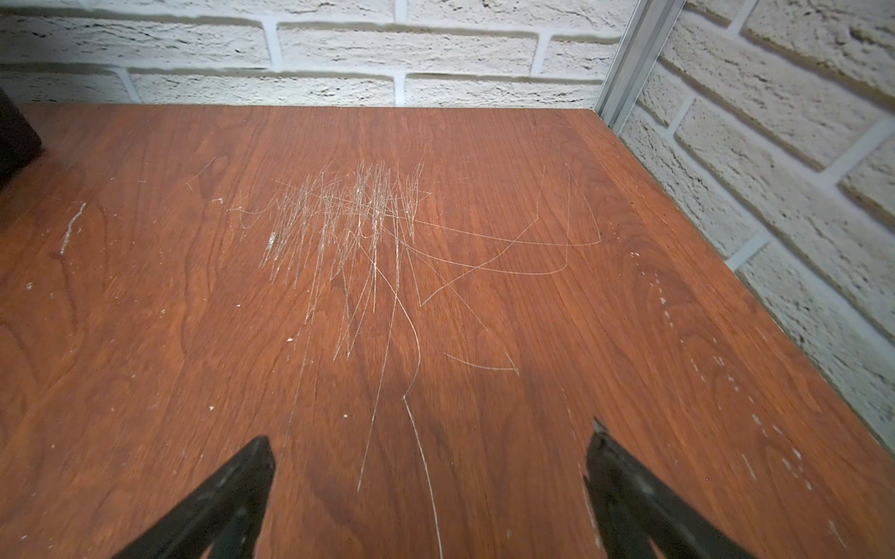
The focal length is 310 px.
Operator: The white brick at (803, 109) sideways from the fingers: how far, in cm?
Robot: 26.6 cm right.
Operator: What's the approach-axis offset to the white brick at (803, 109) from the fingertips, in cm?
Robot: Approx. 19.6 cm.
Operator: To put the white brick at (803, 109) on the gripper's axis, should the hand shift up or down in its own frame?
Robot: Up.
